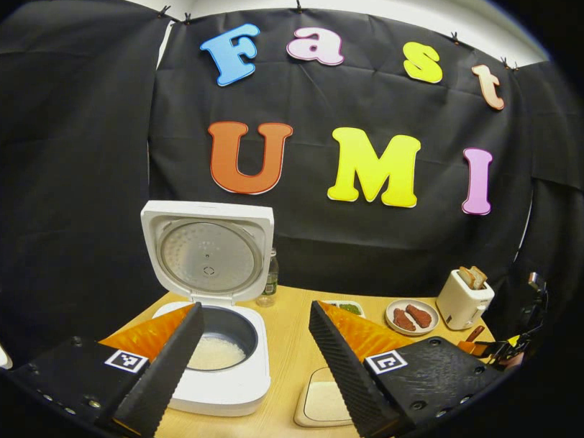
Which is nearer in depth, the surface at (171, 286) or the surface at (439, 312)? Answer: the surface at (171, 286)
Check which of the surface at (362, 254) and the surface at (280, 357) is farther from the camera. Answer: the surface at (362, 254)
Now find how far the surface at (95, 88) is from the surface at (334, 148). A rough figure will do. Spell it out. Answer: thirty-eight inches
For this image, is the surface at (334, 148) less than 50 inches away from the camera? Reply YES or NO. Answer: YES
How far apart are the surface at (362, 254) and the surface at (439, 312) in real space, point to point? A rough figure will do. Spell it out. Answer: seventeen inches
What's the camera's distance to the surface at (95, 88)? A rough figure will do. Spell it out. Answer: eighteen inches
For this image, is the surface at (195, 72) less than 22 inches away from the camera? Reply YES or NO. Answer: NO
